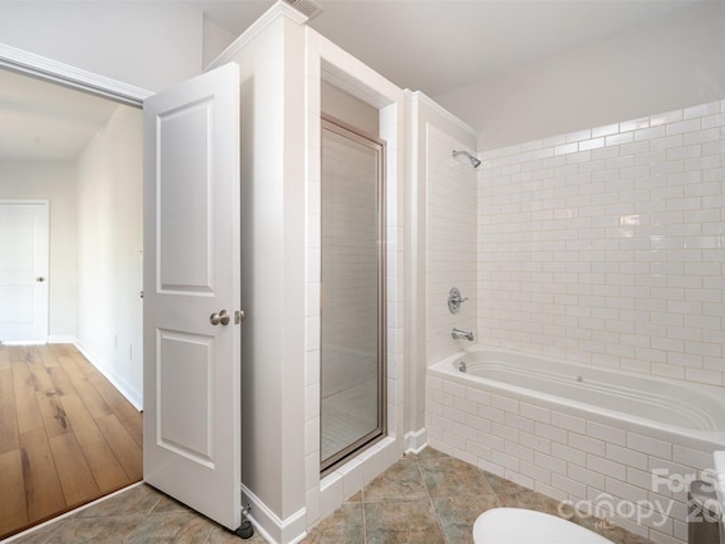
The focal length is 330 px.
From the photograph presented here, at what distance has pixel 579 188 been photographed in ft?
7.70

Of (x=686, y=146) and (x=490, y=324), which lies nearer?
(x=686, y=146)

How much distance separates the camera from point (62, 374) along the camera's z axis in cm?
363

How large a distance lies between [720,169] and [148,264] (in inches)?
128

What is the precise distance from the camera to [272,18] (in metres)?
1.45

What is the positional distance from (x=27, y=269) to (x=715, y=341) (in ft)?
25.7

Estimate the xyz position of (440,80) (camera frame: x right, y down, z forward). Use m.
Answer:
(0.68, -1.65, 2.83)

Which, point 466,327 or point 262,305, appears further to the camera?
point 466,327

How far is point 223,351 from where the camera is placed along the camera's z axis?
1.49m

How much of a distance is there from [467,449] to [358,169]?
185cm

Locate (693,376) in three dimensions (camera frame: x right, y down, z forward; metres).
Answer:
(2.01, 0.64, 1.93)

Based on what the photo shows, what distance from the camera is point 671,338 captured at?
2.00 meters

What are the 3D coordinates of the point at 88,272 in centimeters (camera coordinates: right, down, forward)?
(-356, 0, 447)

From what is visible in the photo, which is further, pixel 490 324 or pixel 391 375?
pixel 490 324

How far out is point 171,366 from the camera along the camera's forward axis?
169 centimetres

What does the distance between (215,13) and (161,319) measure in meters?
1.85

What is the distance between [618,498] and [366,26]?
9.87ft

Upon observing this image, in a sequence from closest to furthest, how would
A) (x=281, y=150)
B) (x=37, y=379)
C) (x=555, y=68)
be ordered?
(x=281, y=150) → (x=555, y=68) → (x=37, y=379)

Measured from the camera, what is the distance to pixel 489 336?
2799 millimetres

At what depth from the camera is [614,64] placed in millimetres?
2201

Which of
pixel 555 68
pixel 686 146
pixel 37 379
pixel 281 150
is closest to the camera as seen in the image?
pixel 281 150

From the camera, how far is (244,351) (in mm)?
1610

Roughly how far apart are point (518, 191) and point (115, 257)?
3.82 meters
